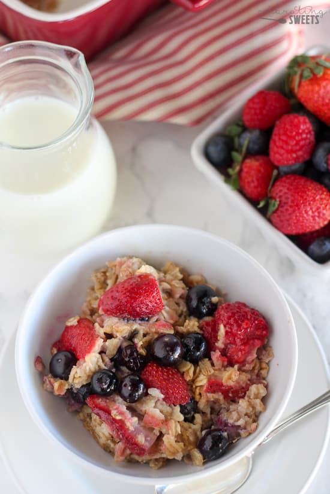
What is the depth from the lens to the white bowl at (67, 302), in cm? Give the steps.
Edge pixels: (15, 353), (298, 353)
Actual span parallel to the image plane ≈ 14.6 cm
Apparent span = 298 - 15 = 283 px
Focal length ≈ 1320 px
Depth = focal length · actual span / apparent span = 1320 · 14.6 / 283 = 68.1 cm
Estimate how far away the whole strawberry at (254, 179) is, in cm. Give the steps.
Edge pixels: (258, 155), (258, 202)
Actual span parallel to the image plane ≈ 2.7 cm
Apparent span = 202 - 155 = 47 px
Depth = focal length · actual span / apparent span = 1320 · 2.7 / 47 = 75.8 cm
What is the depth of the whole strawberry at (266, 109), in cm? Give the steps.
Edge pixels: (242, 109), (290, 109)
Actual span parallel to the image plane ≈ 2.7 cm
Apparent span = 290 - 242 = 48 px
Depth = focal length · actual span / apparent span = 1320 · 2.7 / 48 = 74.3 cm
